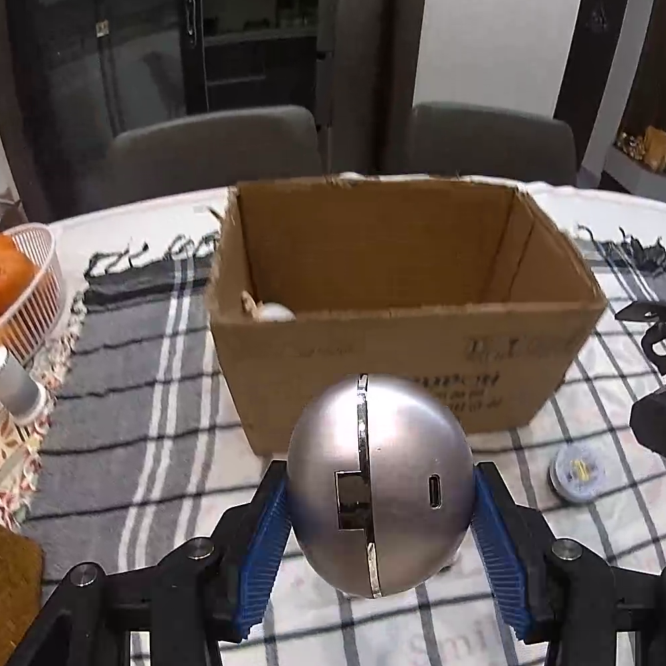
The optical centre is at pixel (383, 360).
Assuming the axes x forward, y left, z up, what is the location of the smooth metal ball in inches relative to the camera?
(3.8, 0.0, -1.1)

